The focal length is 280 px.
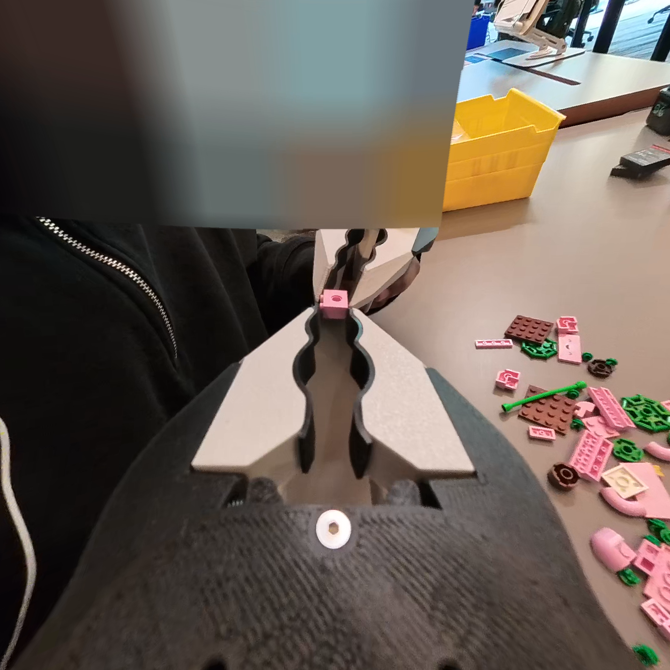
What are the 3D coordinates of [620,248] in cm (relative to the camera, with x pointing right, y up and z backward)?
(33.0, 9.9, -32.5)

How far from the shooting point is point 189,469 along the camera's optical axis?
0.063 m

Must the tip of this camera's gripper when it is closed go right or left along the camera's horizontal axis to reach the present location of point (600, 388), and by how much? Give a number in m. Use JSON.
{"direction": "right", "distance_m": 0.210}

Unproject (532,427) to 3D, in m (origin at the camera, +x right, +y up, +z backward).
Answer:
(0.153, -0.072, -0.218)

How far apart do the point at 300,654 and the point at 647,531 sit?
0.246 meters

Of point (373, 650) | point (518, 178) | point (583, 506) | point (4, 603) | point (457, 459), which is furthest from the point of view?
point (518, 178)

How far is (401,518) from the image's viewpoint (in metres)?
0.051

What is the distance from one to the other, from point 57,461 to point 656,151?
0.734 m

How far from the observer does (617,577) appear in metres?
0.160

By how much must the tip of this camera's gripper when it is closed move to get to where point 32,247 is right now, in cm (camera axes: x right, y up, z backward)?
(-18.0, 3.8, -1.5)

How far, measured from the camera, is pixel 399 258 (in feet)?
0.579

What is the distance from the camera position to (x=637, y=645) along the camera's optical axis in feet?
0.470

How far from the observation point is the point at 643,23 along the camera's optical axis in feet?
11.671

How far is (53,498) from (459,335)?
33.7cm

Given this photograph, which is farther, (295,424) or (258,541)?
(295,424)

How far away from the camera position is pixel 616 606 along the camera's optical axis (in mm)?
154

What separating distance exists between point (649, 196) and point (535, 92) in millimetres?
521

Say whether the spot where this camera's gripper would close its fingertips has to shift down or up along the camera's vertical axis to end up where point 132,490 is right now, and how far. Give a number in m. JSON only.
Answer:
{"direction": "down", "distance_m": 0.047}

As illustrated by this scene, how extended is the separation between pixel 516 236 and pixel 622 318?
16.9cm

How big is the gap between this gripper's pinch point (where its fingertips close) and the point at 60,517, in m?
0.198

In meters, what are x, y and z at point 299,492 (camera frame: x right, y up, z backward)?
(-0.029, -0.128, -0.229)

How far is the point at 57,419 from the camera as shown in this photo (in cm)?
17.1

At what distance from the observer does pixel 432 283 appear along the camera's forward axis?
0.359 m

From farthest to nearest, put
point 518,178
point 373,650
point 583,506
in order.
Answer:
1. point 518,178
2. point 583,506
3. point 373,650

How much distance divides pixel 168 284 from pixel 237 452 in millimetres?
212

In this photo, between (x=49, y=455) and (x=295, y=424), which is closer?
(x=295, y=424)
